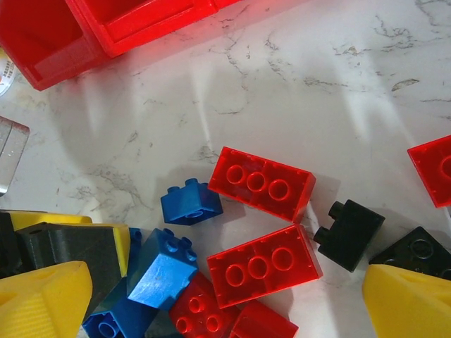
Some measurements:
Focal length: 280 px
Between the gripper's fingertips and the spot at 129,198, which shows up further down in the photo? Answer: the gripper's fingertips
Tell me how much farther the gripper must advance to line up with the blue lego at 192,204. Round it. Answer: 9 cm
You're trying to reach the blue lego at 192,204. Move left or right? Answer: left
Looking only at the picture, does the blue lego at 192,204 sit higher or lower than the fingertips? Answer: higher
